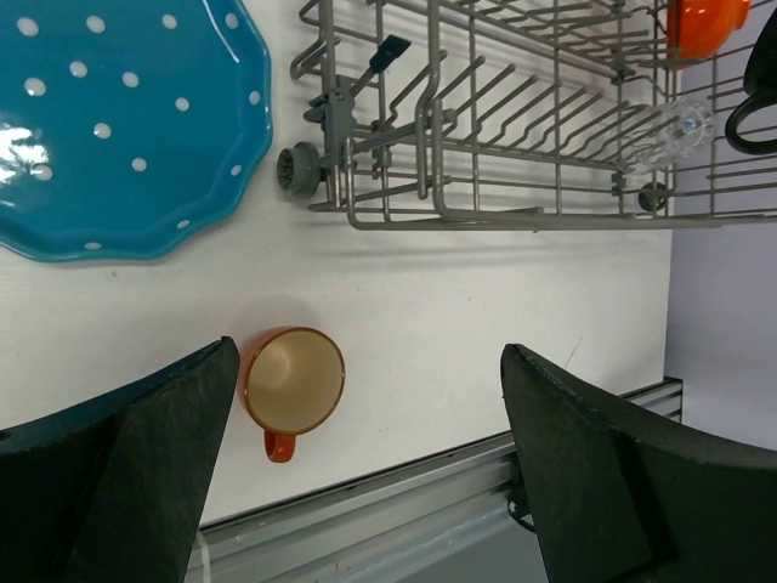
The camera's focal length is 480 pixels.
1. What is the vector from the point where the gripper's fingertips close together to the small rack wheel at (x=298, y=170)? Camera axes: x right, y up, z backward. Unit: inches.
(-1.9, 3.7, -5.6)
2. What would the camera-frame (x right, y up, z backward) coordinates of the mug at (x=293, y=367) be, in inches, if you shifted the origin to the gripper's fingertips?
(-2.3, -1.3, -7.0)
